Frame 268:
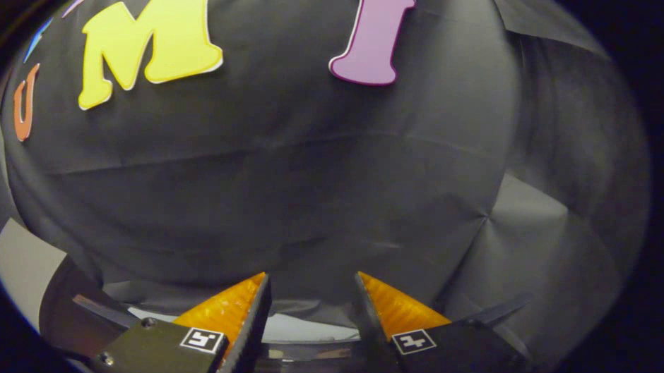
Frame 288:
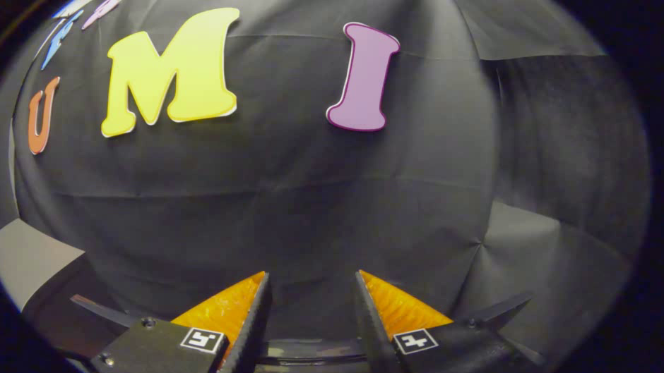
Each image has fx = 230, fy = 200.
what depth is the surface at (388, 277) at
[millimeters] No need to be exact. The surface at (388, 277) has a depth from the camera of 585 millimetres.
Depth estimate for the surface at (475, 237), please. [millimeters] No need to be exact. Relative to the camera, the surface at (475, 237) sits at a depth of 488 millimetres.
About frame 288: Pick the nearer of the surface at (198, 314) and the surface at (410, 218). Weighing the surface at (198, 314) against the surface at (410, 218) for camera distance, the nearer is the surface at (198, 314).
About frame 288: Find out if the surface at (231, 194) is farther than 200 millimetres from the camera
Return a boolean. True
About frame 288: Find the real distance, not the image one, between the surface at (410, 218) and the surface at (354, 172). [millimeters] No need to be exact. A string stretched from the surface at (410, 218) to the surface at (354, 172) would measure 190 millimetres.
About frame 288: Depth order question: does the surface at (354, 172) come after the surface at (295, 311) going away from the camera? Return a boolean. False
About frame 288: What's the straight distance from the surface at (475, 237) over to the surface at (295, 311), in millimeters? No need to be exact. Measured in 3D, the distance from the surface at (475, 237) to the surface at (295, 311) is 576 millimetres.
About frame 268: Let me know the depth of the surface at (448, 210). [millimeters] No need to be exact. From the lens, the surface at (448, 210) is about 502 millimetres away.
